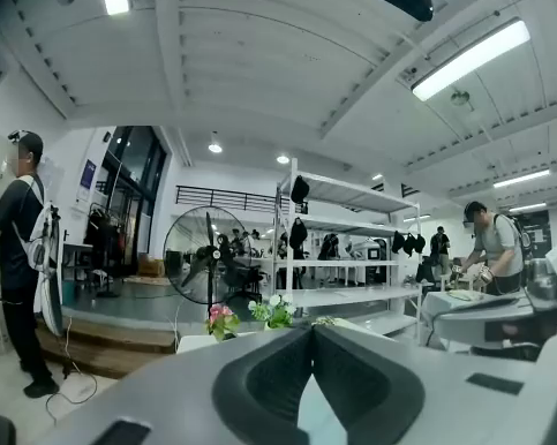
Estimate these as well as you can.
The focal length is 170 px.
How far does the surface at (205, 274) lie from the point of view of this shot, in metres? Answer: ~1.382 metres.
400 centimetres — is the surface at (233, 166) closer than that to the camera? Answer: Nope.
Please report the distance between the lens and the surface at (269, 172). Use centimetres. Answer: ~782.8 centimetres.
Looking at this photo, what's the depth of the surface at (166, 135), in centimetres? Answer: ~515.8 centimetres.
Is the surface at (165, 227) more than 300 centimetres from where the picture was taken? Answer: Yep.
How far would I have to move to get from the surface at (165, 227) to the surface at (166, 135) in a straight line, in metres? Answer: ~3.204 metres.
